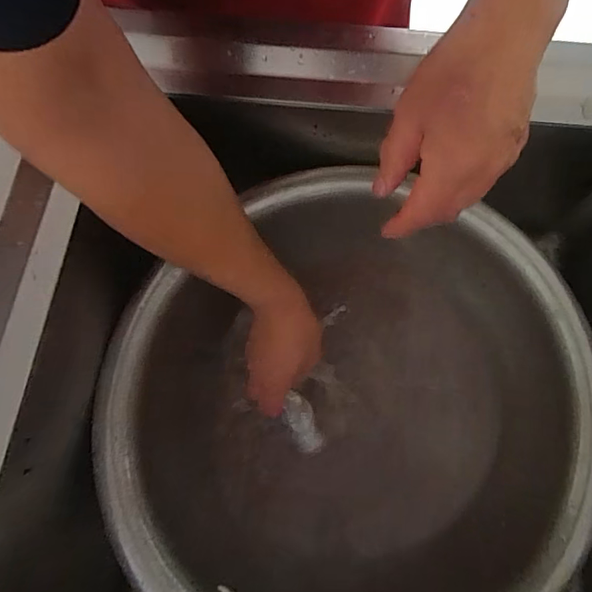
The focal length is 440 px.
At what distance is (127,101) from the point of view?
0.283m

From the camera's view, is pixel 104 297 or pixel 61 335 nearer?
pixel 61 335

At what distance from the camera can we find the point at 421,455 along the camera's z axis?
1.551ft

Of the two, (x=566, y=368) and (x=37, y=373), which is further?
(x=566, y=368)

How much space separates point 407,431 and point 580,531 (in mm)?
187

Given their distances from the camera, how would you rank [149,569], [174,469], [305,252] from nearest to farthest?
[149,569]
[174,469]
[305,252]

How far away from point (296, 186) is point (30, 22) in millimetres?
252

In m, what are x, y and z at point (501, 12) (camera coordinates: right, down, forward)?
(0.118, -0.162, 0.226)

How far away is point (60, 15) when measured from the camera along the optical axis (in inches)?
11.27

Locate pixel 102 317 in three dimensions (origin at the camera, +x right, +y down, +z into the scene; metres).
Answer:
(-0.168, 0.017, 0.425)

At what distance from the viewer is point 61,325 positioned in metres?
0.372

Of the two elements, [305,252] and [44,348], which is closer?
[44,348]

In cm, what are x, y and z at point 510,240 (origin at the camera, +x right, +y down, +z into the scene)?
(22.3, -5.8, 41.9)

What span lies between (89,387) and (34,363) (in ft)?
0.278

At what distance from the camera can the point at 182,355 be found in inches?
18.91

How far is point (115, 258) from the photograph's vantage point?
0.418 m

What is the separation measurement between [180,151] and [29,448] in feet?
0.795

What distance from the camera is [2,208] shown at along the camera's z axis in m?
0.369

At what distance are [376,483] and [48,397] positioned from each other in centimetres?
32.1

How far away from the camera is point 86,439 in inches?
16.59

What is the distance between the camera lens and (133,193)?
1.017ft

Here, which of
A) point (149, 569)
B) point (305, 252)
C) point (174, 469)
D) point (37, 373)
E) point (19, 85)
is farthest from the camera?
point (305, 252)

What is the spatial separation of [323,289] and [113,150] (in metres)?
0.318
